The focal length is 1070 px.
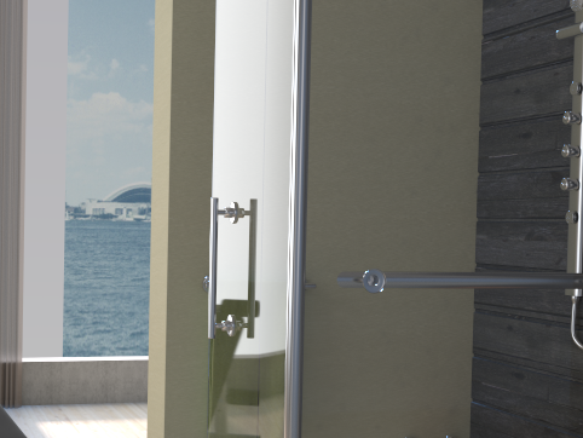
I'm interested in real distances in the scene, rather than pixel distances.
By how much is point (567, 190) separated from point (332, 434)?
668 mm

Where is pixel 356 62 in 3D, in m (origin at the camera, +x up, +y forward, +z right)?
(0.28, 1.97, 0.12)

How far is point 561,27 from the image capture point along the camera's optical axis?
6.96ft

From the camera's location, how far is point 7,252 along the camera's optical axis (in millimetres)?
6155

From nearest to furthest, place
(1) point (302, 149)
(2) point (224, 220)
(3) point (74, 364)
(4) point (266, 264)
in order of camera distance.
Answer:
1. (1) point (302, 149)
2. (4) point (266, 264)
3. (2) point (224, 220)
4. (3) point (74, 364)

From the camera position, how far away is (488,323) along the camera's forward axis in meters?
2.07

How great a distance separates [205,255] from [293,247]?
33.4 inches

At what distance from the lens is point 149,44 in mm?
36487

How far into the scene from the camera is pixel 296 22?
1.94 metres

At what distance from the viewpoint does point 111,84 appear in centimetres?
3670

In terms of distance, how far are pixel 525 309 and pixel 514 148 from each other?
31 cm

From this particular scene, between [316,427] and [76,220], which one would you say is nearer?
[316,427]

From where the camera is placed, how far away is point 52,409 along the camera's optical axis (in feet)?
20.2

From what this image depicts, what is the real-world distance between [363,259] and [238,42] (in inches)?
22.9

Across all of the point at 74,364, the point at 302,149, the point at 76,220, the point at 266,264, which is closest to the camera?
the point at 302,149

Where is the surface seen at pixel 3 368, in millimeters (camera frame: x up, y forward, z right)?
(-871, 6156, -1683)

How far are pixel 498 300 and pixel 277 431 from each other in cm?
49

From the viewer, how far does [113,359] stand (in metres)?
6.47

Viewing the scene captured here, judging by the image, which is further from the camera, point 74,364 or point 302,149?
point 74,364

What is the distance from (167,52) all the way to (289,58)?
86 centimetres

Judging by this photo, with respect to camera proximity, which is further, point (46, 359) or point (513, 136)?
point (46, 359)

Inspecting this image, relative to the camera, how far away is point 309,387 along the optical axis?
1.94m

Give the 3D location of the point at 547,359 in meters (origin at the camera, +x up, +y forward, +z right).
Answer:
(-0.28, 2.12, 0.50)
